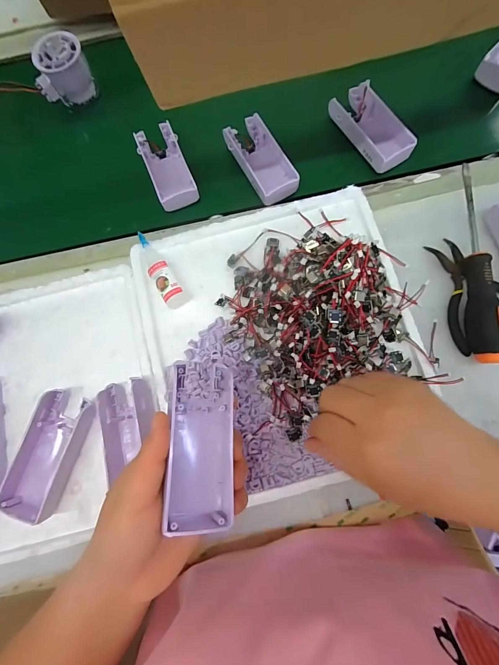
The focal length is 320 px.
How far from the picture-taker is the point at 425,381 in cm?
29.7

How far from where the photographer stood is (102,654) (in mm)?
208

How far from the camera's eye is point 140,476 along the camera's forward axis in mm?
197

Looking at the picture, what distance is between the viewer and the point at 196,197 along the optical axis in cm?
37.2

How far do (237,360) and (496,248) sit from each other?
29.3 centimetres

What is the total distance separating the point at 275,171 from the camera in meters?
0.385

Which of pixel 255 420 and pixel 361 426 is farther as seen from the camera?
pixel 255 420

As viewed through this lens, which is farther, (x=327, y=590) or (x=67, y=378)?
(x=67, y=378)

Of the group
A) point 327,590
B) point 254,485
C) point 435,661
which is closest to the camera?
point 435,661

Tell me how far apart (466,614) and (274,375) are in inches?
7.77

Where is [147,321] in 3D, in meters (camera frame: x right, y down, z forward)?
(-0.102, -0.011, 0.323)

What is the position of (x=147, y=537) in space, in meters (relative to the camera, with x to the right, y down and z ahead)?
(-0.063, 0.126, 0.199)

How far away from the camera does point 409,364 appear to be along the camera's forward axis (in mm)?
302

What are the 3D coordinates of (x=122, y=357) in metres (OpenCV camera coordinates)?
(-0.128, 0.026, 0.326)

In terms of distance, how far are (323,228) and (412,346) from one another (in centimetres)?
14.8

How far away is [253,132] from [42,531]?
0.480 meters

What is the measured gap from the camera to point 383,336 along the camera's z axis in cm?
31.3

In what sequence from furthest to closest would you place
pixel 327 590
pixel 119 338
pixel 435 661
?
1. pixel 119 338
2. pixel 327 590
3. pixel 435 661

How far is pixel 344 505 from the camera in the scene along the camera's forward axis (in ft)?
0.991

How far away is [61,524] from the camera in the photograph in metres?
0.312

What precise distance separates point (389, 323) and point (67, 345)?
32.4 centimetres

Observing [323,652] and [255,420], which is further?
[255,420]

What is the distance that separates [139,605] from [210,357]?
186 mm
